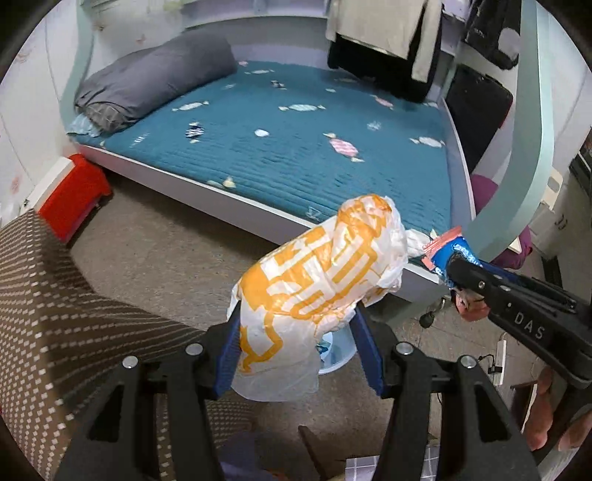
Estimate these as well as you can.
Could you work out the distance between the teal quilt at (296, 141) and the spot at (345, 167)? ~17.5 cm
